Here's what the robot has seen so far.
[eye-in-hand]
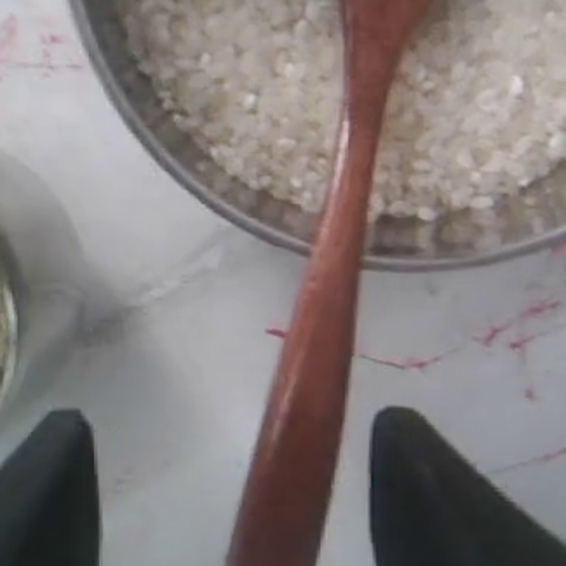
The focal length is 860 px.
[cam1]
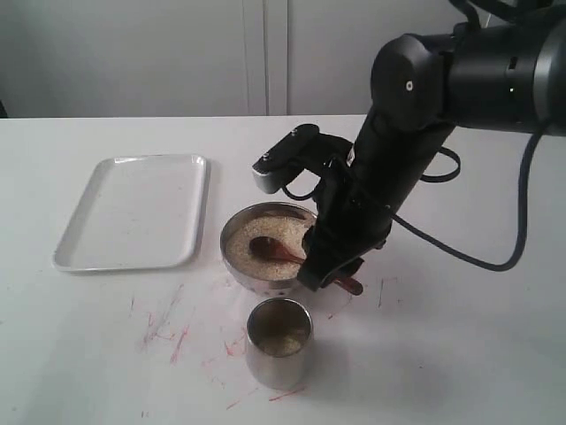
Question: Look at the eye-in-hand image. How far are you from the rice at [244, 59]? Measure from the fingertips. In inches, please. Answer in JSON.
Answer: {"answer_in": 3.8}

